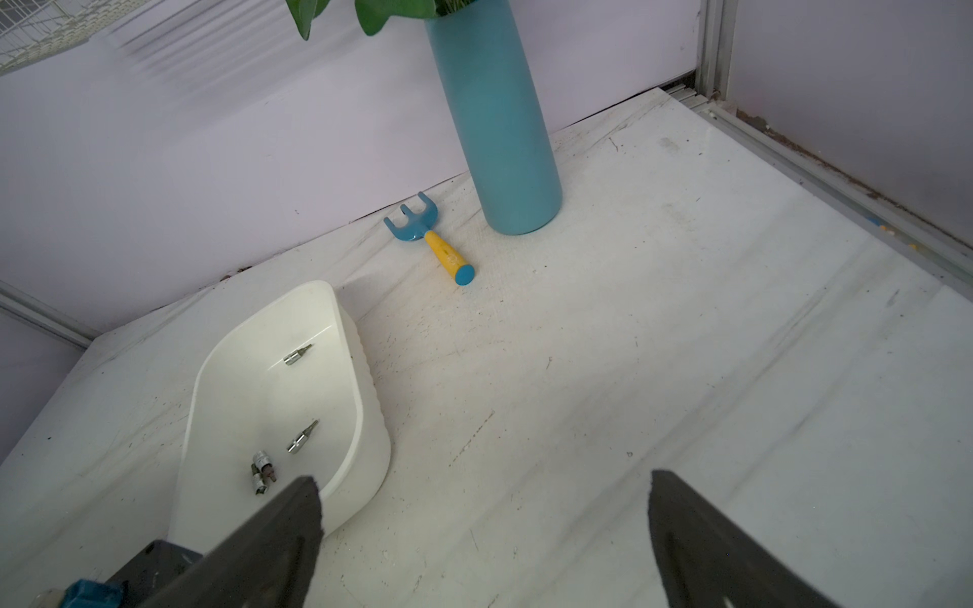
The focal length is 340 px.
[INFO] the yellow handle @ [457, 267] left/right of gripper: Left.
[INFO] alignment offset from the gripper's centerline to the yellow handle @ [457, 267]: Left 1.1 in; down 2.2 in.
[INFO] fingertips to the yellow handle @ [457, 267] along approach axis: 11.5 in.
